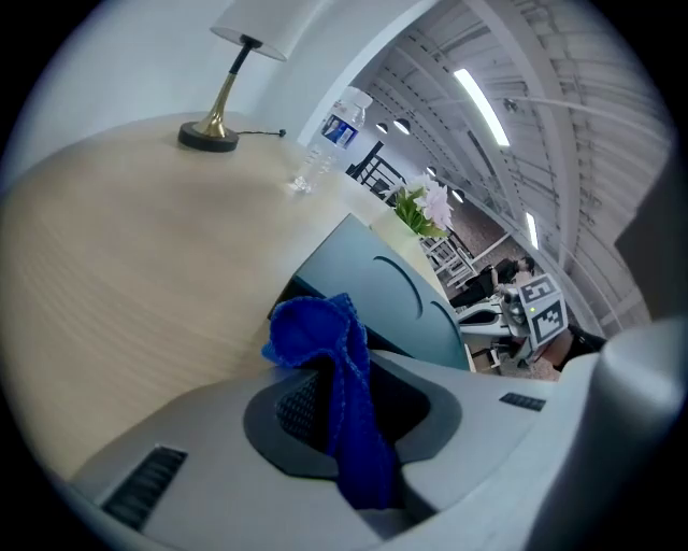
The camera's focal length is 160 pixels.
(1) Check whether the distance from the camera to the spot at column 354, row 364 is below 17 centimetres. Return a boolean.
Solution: true
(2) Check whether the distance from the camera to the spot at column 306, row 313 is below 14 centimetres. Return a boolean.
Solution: true
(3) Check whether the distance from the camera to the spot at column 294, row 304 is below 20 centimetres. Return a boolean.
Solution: true
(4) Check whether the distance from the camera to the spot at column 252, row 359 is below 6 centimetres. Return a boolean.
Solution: false
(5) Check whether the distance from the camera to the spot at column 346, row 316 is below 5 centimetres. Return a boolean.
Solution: false
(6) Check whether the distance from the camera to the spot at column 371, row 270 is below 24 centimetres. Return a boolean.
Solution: true
